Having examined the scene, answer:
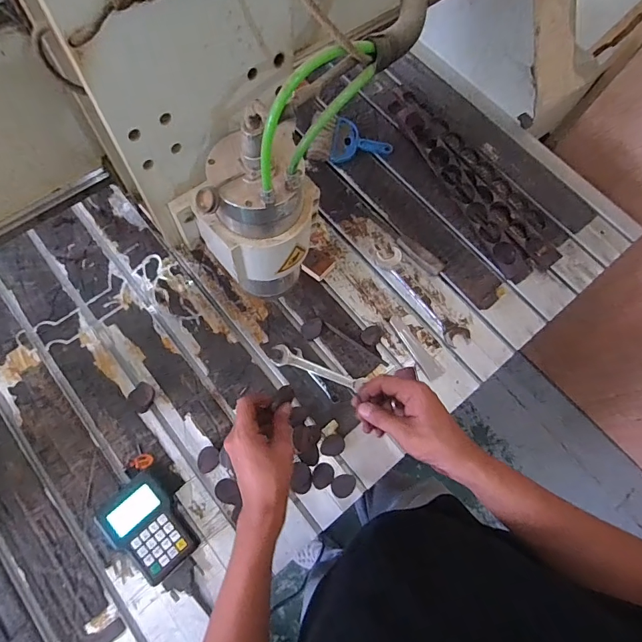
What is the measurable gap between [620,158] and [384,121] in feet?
2.199

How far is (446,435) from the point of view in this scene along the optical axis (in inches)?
16.16

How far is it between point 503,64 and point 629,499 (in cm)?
148.1

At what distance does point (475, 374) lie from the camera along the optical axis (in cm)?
79.6

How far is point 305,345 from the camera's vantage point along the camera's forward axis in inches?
30.83

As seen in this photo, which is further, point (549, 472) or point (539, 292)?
point (549, 472)

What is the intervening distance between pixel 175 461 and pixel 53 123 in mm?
526

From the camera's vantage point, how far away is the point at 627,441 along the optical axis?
1.489m

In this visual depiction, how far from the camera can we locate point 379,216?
90.3 centimetres

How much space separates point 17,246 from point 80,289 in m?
0.169

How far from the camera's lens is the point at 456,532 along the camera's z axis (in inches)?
17.38

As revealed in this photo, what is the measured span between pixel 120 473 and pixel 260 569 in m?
0.373

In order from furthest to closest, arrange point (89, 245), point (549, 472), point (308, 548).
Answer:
point (549, 472) → point (308, 548) → point (89, 245)

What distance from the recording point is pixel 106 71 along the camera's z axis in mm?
306

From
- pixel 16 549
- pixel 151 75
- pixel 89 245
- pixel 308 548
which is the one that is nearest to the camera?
pixel 151 75

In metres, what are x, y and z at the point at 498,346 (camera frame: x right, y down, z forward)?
(0.346, 0.050, 0.814)

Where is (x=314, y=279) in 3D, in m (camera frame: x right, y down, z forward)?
(-0.015, -0.084, 0.837)

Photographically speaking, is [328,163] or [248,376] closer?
[248,376]

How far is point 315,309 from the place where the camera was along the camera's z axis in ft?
2.660

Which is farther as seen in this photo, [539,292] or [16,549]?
[539,292]

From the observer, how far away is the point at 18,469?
2.208ft

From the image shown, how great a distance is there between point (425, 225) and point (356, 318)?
0.874 feet

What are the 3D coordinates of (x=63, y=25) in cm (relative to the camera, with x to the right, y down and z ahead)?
(-16.9, -19.3, 26.8)
